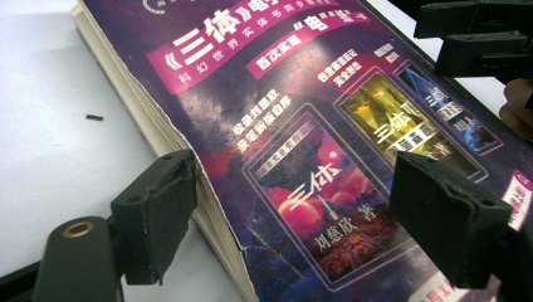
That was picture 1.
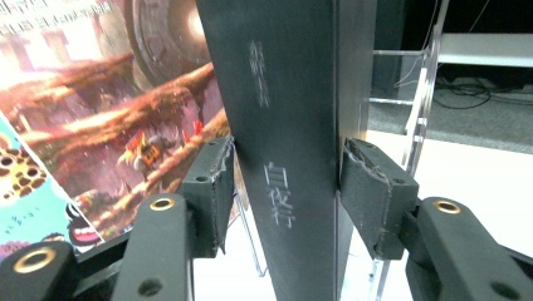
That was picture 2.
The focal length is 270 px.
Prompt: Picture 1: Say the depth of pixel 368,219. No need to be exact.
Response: roughly 108 mm

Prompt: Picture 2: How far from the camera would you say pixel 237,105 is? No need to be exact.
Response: roughly 94 mm

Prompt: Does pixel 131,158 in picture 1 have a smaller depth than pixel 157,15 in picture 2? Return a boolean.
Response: true

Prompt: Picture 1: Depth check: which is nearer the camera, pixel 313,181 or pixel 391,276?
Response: pixel 391,276

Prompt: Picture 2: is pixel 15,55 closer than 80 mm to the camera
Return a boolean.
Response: false

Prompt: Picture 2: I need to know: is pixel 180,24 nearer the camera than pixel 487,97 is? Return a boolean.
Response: true

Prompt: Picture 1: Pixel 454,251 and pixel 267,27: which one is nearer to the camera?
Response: pixel 454,251

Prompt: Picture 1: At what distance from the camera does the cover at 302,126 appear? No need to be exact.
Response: roughly 130 mm

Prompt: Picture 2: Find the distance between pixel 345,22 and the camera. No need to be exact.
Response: roughly 75 mm

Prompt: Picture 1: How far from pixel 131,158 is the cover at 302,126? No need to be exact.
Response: roughly 89 mm

